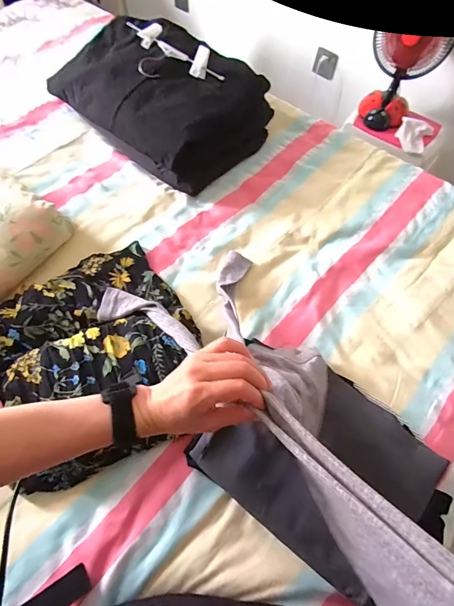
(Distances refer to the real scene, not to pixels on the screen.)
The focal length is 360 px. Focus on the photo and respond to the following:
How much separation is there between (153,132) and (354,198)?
0.458m

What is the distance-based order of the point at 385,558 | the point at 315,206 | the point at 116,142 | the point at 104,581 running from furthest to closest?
the point at 116,142 → the point at 315,206 → the point at 104,581 → the point at 385,558

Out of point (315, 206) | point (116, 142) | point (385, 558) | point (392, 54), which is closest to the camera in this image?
point (385, 558)

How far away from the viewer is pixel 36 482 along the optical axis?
48.5 cm

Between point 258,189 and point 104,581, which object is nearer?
point 104,581

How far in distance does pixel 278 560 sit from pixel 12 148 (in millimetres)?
1010

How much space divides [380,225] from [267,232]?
23.6cm

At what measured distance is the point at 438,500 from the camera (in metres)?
0.505

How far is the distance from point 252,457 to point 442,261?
528 millimetres

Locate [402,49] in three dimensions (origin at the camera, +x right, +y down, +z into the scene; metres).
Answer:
(0.513, -0.740, 1.038)

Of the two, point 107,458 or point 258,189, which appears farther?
point 258,189

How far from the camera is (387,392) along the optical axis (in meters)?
0.578

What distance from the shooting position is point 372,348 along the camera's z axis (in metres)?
0.614

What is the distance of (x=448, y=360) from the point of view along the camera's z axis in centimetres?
60.6

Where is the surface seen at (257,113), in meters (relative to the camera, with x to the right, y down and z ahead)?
(0.072, -0.446, 0.839)

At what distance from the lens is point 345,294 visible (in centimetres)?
67.0

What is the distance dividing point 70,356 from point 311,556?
1.391 ft

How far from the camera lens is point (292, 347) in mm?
595

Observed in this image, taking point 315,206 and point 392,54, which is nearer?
point 315,206

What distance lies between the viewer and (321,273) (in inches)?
26.82

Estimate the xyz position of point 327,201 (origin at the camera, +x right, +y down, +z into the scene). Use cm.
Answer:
(21.9, -22.1, 77.2)

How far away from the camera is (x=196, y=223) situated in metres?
0.747

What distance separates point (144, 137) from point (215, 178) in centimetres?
17.6
